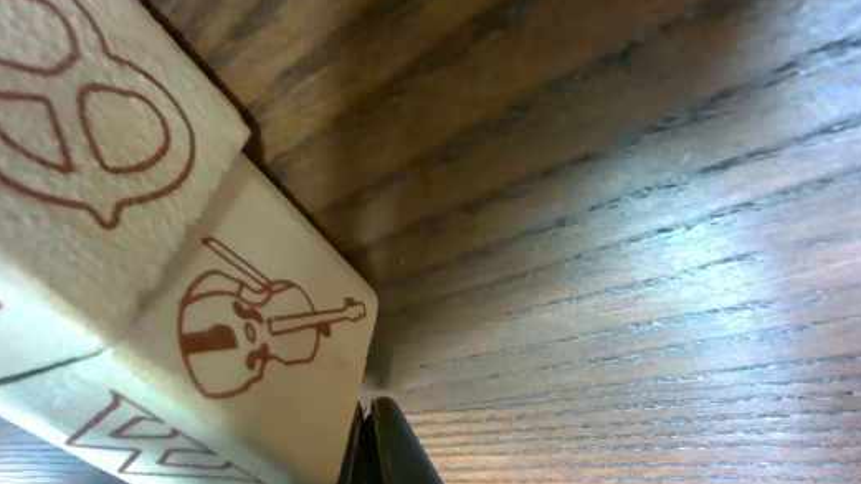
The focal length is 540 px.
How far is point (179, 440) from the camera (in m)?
0.058
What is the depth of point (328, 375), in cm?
6.7
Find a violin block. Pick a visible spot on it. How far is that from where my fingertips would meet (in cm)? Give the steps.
Where the fingertips would meet: pixel (360, 426), depth ≈ 9.5 cm
Violin block: pixel (207, 410), depth ≈ 5.4 cm
Forward = object depth - fingertip depth = 5.4 - 9.5 = -4.1 cm
Right of the fingertips ≈ -1.5 cm
Down from the fingertips ≈ -1.6 cm
Total distance = sqrt(forward^2 + right^2 + down^2) = sqrt((-4.1)^2 + (-1.5)^2 + (-1.6)^2) = 4.6 cm
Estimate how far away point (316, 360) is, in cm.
6.6
